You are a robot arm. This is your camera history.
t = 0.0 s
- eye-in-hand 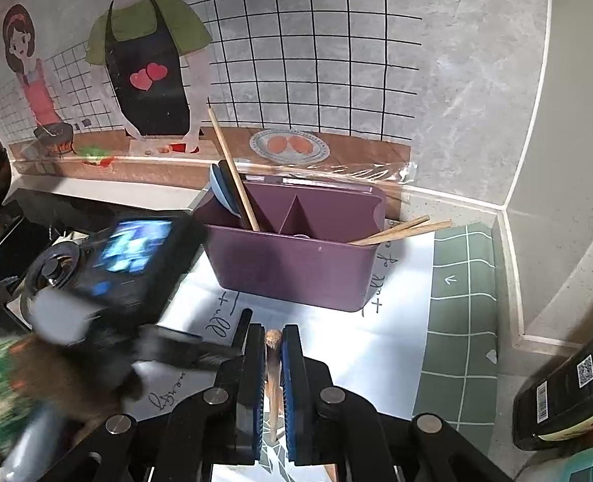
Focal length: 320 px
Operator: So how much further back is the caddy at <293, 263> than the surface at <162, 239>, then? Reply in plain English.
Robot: Around 121 mm, I think.
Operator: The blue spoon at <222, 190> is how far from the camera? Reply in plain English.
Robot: Close to 329 mm.
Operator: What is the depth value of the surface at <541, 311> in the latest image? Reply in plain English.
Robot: That's 218 mm.
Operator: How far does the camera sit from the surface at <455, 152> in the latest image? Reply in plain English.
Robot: That's 348 mm.
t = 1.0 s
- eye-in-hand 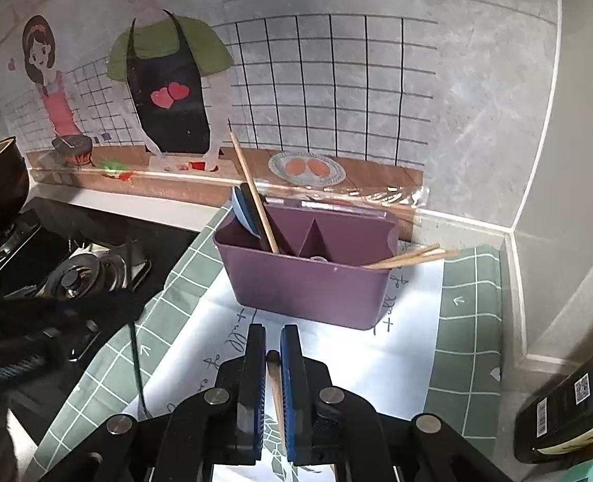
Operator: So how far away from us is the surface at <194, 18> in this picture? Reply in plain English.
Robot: 336 mm, roughly.
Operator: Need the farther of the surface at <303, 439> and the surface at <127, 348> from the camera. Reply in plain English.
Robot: I think the surface at <127, 348>.
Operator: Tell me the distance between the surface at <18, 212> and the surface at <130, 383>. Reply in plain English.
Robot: ~595 mm
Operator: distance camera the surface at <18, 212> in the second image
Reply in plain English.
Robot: About 550 mm.
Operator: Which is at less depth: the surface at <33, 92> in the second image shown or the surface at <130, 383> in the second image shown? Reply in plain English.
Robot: Looks like the surface at <130, 383> in the second image shown.
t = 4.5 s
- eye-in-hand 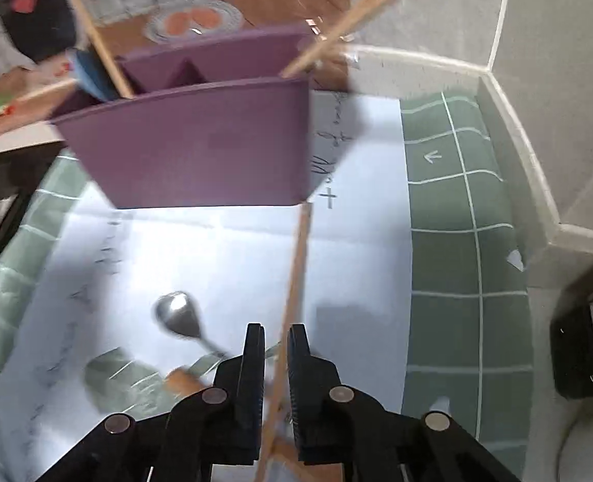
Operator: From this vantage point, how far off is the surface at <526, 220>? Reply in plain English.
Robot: Close to 176 mm.
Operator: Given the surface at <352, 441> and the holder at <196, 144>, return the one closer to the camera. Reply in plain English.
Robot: The closer one is the surface at <352, 441>.
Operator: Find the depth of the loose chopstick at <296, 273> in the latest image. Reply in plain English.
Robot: Somewhere near 204 mm.
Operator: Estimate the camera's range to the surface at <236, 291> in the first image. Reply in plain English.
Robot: About 372 mm from the camera.
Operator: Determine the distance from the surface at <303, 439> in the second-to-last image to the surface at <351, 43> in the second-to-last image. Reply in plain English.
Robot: Straight line: 370 mm.
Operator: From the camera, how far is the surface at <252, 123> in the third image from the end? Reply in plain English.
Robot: The surface at <252, 123> in the third image from the end sits about 420 mm away.
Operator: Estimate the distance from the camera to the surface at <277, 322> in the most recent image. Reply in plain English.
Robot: Its depth is about 187 mm.
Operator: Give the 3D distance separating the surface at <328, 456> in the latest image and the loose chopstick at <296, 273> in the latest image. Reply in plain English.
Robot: approx 142 mm
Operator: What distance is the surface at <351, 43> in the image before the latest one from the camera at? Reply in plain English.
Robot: 308 mm or so.
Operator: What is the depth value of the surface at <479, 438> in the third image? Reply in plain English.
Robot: The camera is 132 mm from the surface at <479, 438> in the third image.
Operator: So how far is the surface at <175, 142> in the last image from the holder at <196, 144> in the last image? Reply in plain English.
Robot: roughly 14 mm
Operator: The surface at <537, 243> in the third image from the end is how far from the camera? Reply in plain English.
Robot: Around 254 mm.
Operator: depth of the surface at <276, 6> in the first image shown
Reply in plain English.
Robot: Estimated at 291 mm.
